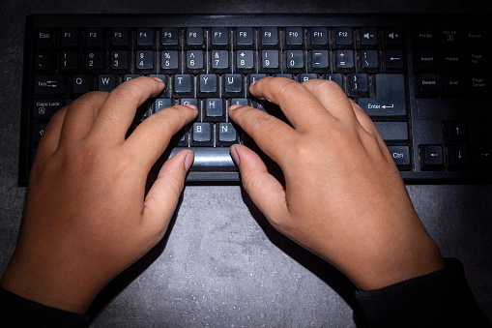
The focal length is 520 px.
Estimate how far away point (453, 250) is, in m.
0.406
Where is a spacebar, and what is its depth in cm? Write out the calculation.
Location: (210, 159)
Edges: (171, 152), (237, 166)
Span in pixels = sqrt((237 - 171)**2 + (166 - 152)**2) = 67 px
Actual span ~ 5.0 cm
Distance = focal length * actual span / span in pixels = 520 * 5.0 / 67 = 38.8 cm
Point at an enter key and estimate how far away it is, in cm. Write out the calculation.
Location: (387, 97)
Edges: (370, 115), (403, 77)
Span in pixels = sqrt((403 - 370)**2 + (115 - 77)**2) = 50 px
Actual span ~ 3.8 cm
Distance = focal length * actual span / span in pixels = 520 * 3.8 / 50 = 39.5 cm
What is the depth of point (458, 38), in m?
0.395
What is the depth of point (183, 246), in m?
0.402
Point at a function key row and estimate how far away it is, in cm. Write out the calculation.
Location: (219, 38)
Edges: (34, 38), (402, 38)
Span in pixels = 402 - 34 = 368 px
Actual span ~ 28.1 cm
Distance = focal length * actual span / span in pixels = 520 * 28.1 / 368 = 39.7 cm
